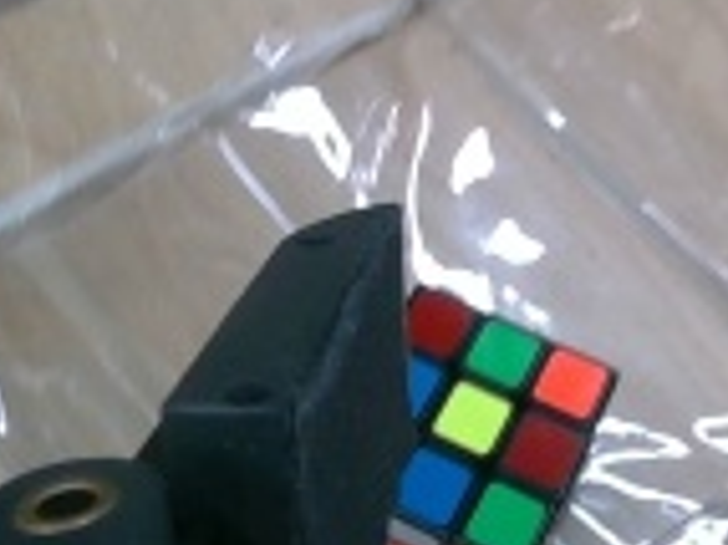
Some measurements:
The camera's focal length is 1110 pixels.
Seen from the camera, pixel (537, 313) lies at a depth of 0.340 m.
Relative to the camera, pixel (664, 241) sits at a depth of 0.356 m.
Along the camera's viewing axis, pixel (43, 430) is 0.320 m out.
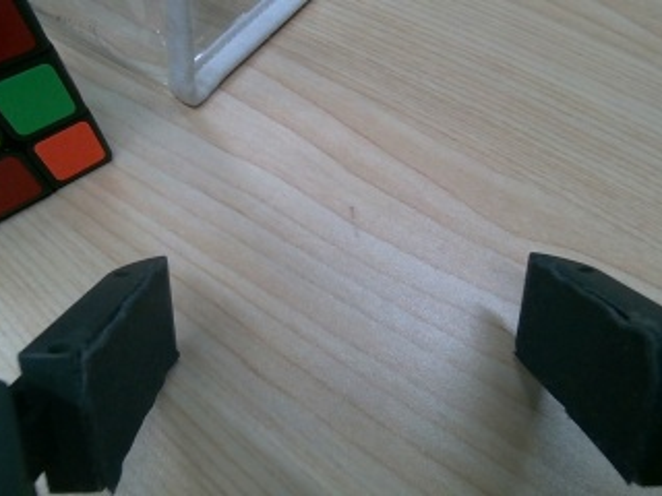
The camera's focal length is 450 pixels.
Seen from the camera, pixel (387, 226) lies at a depth of 0.119 m.
Relative to the camera, pixel (83, 149) sits at a depth of 0.115 m.
Along the camera's viewing axis, pixel (520, 362) is 0.103 m out.
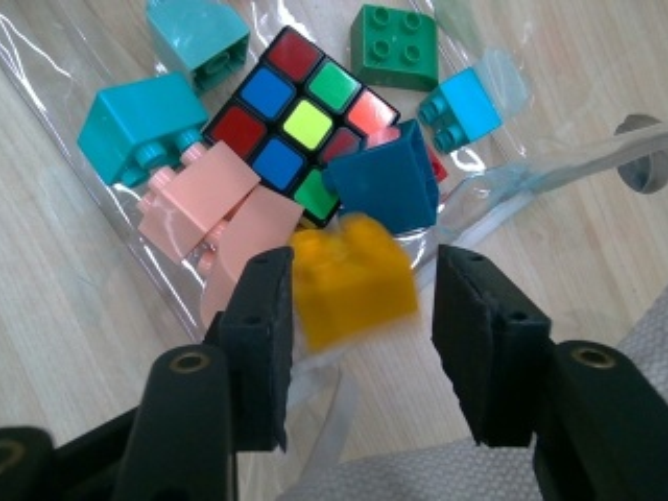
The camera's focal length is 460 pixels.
Seen from the camera, pixel (291, 80) lies at a depth of 0.167 m.
Relative to the camera, pixel (531, 109) sits at a depth of 0.265 m.
Along the camera's viewing axis, pixel (149, 61) is 0.208 m out.
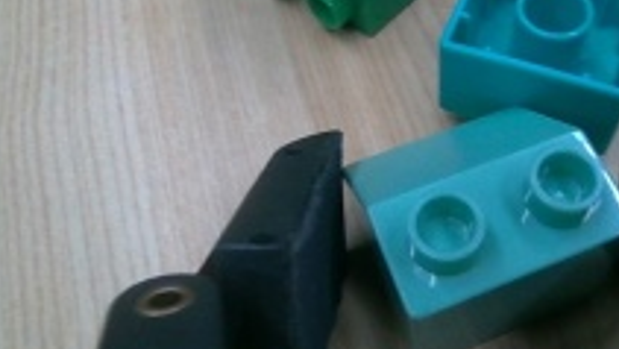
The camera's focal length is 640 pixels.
Seen from the camera, pixel (68, 285) lies at a depth of 0.117 m.
Relative to the camera, pixel (300, 335) sits at a depth of 0.071 m.
Along the camera's viewing axis, pixel (110, 33) is 0.143 m out.
